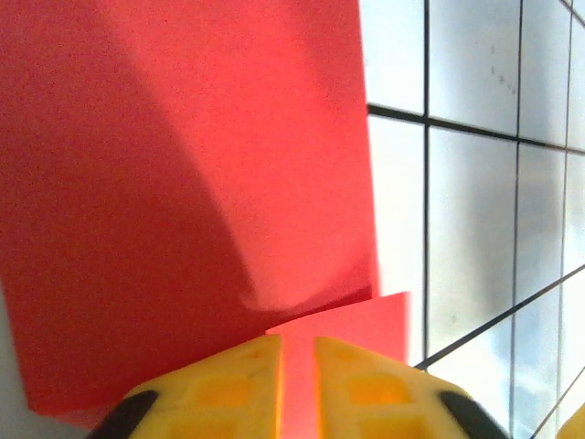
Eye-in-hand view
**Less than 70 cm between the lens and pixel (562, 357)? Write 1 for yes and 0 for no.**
1

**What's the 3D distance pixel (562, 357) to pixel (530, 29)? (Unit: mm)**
248 mm

